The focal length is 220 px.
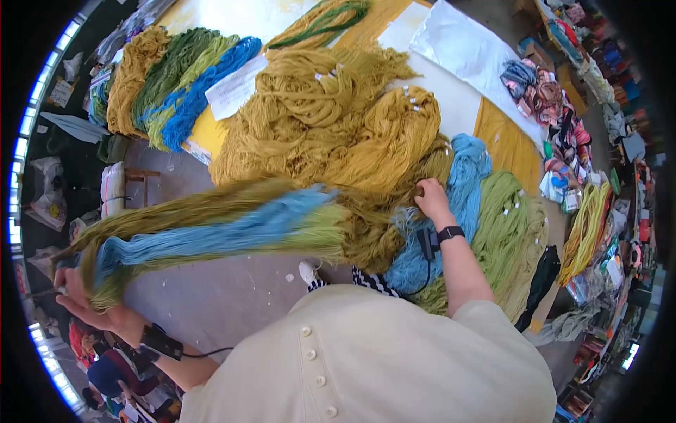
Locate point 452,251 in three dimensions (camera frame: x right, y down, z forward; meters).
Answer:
(0.226, 0.075, 0.393)

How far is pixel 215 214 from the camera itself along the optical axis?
310 millimetres

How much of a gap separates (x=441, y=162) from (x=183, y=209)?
24.83 inches

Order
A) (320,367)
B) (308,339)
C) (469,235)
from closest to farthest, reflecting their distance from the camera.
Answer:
(320,367), (308,339), (469,235)

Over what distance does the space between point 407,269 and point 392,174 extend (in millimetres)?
255

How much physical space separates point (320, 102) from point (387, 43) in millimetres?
456

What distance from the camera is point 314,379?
0.160 m

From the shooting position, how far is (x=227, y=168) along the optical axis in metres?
0.561

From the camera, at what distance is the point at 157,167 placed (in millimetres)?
1204

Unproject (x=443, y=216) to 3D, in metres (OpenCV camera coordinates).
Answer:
(0.228, 0.004, 0.445)

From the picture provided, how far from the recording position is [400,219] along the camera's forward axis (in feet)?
1.781

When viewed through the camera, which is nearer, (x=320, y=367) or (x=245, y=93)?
(x=320, y=367)

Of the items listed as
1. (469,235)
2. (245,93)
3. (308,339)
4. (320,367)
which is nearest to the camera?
(320,367)

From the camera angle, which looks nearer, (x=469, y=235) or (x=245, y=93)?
(x=469, y=235)

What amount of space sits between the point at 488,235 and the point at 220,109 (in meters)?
0.960

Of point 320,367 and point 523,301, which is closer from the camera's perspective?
point 320,367

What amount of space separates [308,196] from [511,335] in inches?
14.68

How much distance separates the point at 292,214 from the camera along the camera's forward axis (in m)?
0.360

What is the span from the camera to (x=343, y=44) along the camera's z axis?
0.611m

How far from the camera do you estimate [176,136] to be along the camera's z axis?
0.582 metres

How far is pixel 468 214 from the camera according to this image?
557mm

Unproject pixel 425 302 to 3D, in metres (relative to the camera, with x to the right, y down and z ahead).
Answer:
(0.250, 0.264, 0.575)

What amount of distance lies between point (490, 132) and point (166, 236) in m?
0.945
